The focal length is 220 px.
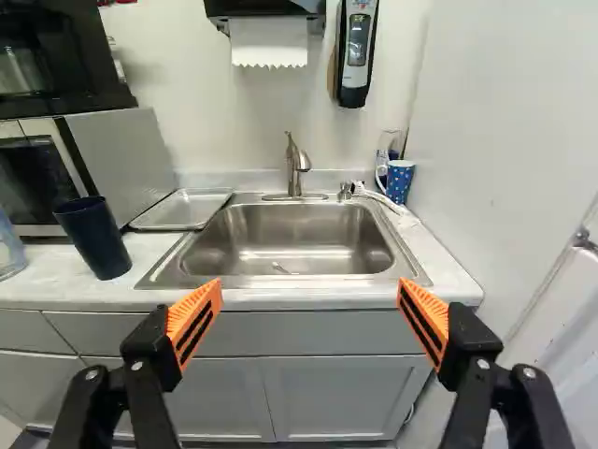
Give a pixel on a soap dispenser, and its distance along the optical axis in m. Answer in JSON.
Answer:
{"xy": [357, 51], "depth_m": 0.602}

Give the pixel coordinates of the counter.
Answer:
[38, 281]

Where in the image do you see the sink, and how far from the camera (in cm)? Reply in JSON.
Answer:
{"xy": [290, 238], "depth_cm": 83.0}

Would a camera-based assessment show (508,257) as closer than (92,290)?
Yes

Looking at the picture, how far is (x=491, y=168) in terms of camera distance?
40.3 centimetres

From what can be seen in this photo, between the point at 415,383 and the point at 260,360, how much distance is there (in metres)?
0.407

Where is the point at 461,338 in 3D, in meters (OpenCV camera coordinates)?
(0.077, 0.052, 0.110)

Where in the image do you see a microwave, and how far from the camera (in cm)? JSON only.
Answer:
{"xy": [121, 158], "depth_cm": 60.5}

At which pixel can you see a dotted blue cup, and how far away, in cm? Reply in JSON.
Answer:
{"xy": [400, 181], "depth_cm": 71.3}

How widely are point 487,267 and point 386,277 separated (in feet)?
0.602

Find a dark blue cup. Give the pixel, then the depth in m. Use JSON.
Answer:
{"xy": [93, 238], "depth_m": 0.412}

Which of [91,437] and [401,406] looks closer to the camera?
[91,437]

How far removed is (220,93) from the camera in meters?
0.750

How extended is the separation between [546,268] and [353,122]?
68.6 centimetres

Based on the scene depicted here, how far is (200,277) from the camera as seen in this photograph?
0.474 meters

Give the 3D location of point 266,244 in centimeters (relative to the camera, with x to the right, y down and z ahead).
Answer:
(-15.4, 4.0, 84.0)

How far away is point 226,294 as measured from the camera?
1.427 ft

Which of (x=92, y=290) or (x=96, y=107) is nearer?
(x=92, y=290)

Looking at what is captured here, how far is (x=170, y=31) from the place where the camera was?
2.176 ft

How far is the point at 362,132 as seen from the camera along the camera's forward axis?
2.652 feet

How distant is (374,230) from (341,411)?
54.0 centimetres

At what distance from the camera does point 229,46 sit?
0.687 metres

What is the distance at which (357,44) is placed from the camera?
59.3 centimetres
